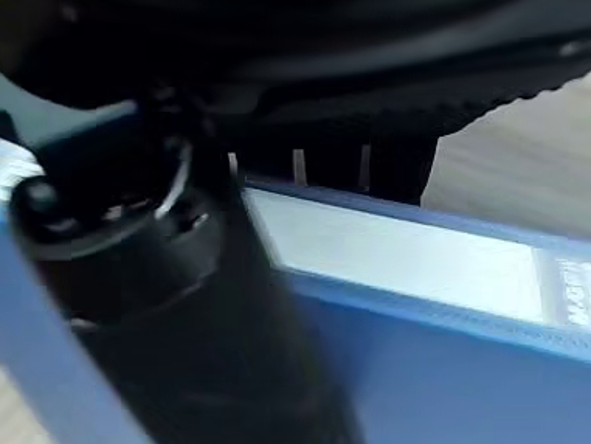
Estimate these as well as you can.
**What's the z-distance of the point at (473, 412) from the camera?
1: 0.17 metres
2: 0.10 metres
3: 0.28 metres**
2

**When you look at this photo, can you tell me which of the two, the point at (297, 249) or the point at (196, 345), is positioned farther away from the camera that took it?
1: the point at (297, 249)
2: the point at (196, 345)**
1

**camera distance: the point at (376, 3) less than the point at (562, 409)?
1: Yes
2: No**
1

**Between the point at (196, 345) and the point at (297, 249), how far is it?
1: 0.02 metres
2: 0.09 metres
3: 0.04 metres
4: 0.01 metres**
3

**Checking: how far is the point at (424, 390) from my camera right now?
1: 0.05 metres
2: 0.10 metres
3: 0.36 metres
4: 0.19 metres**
2

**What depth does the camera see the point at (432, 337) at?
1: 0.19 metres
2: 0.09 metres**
2

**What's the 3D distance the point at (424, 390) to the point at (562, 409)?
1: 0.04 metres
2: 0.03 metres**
2

